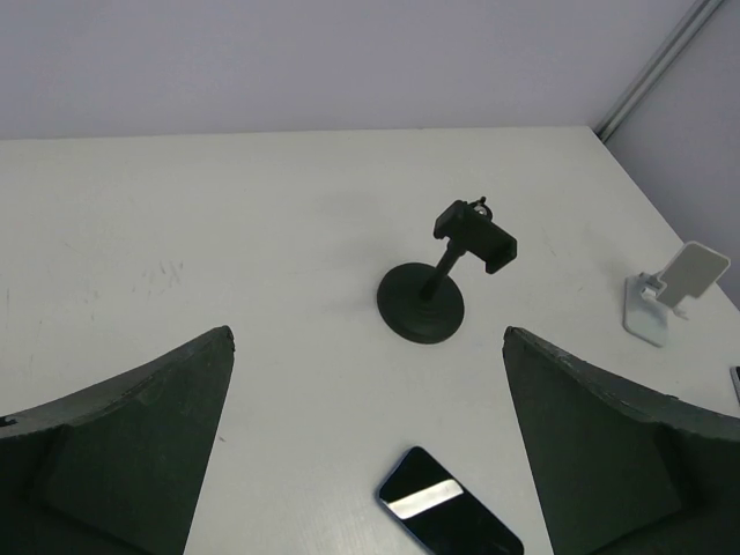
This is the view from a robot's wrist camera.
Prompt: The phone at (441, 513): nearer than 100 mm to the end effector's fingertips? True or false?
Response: false

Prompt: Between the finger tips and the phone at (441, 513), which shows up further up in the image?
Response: the finger tips

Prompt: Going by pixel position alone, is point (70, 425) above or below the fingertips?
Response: below

